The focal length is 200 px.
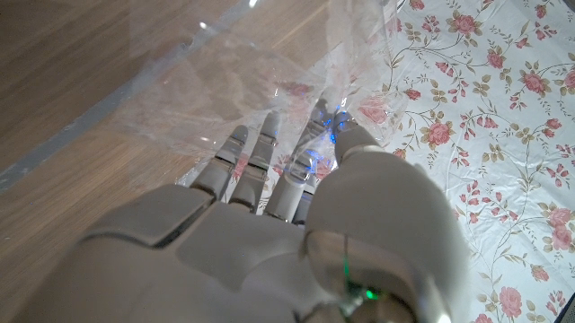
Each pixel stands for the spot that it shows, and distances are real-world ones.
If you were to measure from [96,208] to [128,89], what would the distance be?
226 millimetres

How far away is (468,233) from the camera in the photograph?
50.2 centimetres

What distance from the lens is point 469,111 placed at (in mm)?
542

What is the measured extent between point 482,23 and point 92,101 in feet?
2.952

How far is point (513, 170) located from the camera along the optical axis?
0.525m

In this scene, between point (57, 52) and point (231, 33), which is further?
point (231, 33)

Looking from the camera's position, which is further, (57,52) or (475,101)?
(475,101)

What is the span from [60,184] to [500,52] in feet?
3.234

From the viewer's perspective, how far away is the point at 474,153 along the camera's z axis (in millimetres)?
528

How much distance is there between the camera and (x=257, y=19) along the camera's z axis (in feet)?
0.901

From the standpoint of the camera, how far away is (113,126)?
0.773ft

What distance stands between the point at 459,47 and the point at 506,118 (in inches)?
8.78

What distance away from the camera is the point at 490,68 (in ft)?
1.835

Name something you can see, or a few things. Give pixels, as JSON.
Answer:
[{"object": "cling film", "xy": [269, 81]}]

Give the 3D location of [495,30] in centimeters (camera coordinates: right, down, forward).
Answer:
(58.6, -36.6, 57.3)

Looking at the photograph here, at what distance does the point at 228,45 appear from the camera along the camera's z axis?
270 millimetres

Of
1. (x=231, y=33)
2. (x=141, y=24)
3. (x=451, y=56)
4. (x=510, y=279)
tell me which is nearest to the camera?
(x=141, y=24)

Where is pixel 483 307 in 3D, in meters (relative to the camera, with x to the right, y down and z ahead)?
(0.465, 0.311, 0.483)
